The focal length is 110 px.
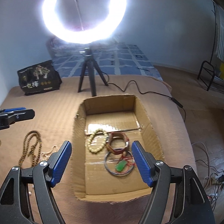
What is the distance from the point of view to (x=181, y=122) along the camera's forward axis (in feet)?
1.064

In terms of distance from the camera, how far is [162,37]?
115.9cm

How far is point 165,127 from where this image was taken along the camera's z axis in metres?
0.306

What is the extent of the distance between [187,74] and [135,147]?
1884 millimetres

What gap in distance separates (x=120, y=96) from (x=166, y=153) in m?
0.213

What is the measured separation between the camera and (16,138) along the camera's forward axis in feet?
0.872

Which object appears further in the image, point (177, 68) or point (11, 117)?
point (177, 68)

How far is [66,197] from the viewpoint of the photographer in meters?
0.168

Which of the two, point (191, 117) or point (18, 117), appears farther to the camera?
point (191, 117)

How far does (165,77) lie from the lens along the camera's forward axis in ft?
4.020

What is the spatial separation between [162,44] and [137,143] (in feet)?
5.659

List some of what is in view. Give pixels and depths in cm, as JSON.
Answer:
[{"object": "black bag", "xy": [39, 78], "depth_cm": 40.8}]

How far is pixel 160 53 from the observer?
135.1cm

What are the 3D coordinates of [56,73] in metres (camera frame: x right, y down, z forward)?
(-0.257, -0.184, 0.427)

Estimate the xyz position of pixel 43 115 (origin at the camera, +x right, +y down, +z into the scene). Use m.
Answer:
(-0.259, 0.014, 0.343)

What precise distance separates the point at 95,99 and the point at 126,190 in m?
0.253

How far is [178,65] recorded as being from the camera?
1.431 m

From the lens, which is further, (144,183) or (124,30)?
(124,30)
